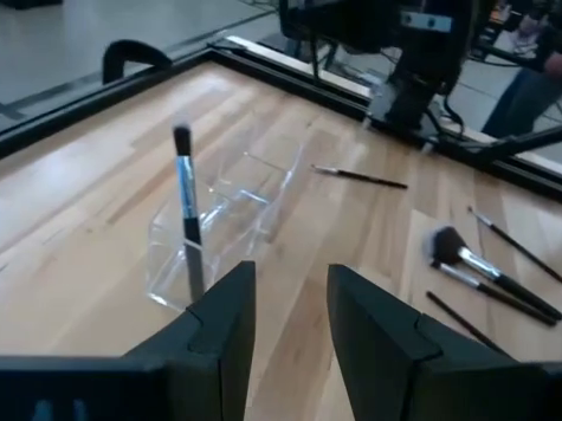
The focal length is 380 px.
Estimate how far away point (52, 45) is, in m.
2.531
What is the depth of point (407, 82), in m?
0.608
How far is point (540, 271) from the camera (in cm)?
45.2
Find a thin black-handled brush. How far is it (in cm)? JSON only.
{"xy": [483, 219], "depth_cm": 50.7}
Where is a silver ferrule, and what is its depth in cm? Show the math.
Pixel: (186, 179)
Edge pixels: (183, 156), (191, 218)
Apparent size = sqrt((191 - 183)^2 + (218 - 156)^2) = 63 px
True size: about 4.6 cm
Distance from the camera = focal length * true size / apparent size = 380 * 4.6 / 63 = 27.7 cm
